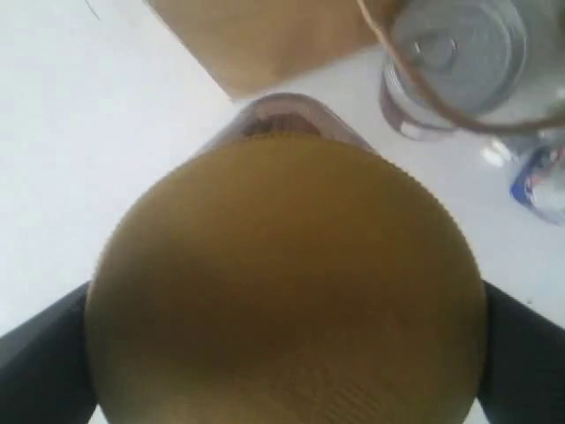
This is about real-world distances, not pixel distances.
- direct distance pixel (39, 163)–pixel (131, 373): 40.1cm
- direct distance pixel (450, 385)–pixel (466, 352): 0.8cm
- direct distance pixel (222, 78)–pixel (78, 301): 23.6cm
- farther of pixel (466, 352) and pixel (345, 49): pixel (345, 49)
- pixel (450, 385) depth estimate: 8.5cm
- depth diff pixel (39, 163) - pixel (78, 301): 32.6cm
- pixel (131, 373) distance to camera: 8.5cm
